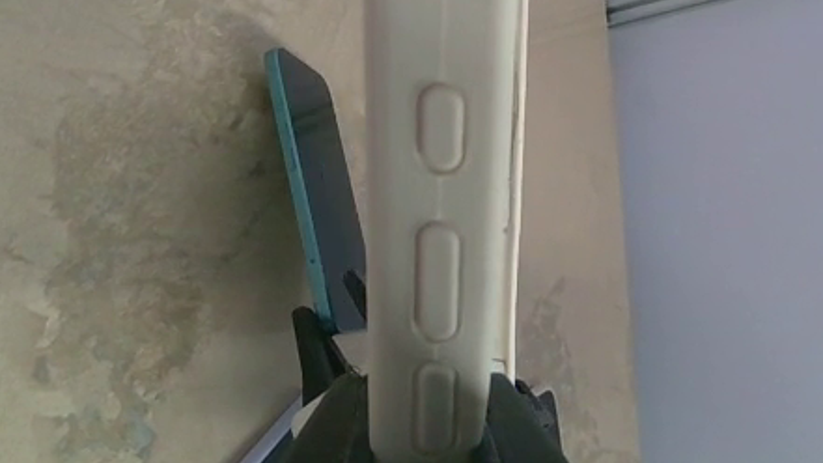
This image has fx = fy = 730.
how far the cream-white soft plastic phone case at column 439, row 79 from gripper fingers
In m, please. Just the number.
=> 0.056
